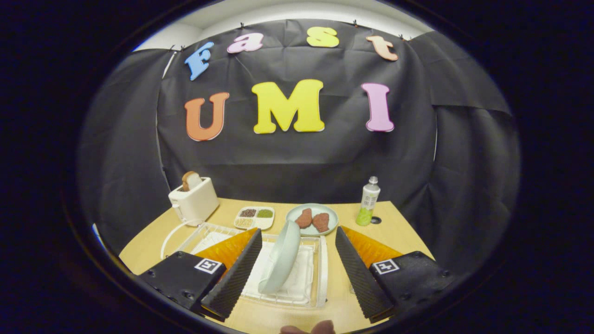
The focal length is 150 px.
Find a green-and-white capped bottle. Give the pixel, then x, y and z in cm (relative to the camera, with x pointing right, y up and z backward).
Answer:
[368,201], at (23.1, -12.1, -46.7)

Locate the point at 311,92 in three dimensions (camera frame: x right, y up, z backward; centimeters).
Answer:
(5.1, 44.8, -64.9)

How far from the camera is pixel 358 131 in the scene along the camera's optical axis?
693mm

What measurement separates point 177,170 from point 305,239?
3.070ft

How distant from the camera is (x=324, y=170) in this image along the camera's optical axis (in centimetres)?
75.9

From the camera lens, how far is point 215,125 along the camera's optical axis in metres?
0.68

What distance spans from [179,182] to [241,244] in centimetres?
103.5

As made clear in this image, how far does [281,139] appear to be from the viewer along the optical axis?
725 millimetres

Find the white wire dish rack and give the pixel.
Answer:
[320,278]

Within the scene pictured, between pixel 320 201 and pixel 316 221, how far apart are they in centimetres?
27.9

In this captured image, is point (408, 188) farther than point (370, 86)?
Yes

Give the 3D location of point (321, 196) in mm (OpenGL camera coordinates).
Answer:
(112, -167, -803)

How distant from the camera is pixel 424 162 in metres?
0.69

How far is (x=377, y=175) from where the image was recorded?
75.5 cm

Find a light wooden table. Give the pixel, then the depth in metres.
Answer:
(394, 232), 0.431 metres

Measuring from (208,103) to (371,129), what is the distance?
0.90 m

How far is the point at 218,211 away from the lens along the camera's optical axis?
1.998ft

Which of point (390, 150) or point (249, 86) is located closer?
point (249, 86)

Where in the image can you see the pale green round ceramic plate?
(281, 264)

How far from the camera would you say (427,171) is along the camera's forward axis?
0.70 metres
